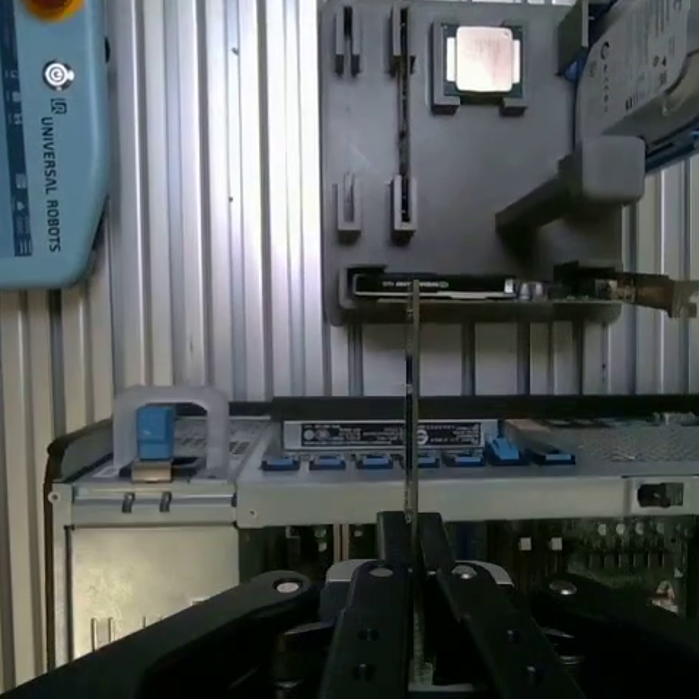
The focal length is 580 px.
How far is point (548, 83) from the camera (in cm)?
39.1
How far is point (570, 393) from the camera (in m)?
0.409
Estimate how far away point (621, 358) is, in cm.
41.1
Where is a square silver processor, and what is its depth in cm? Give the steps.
Location: (481, 54)
Edges: (446, 59), (520, 59)
Size in the image = 520 - 446 = 74 px
True size ~ 5.0 cm
Depth = focal length * true size / size in the image = 580 * 5.0 / 74 = 39.2 cm
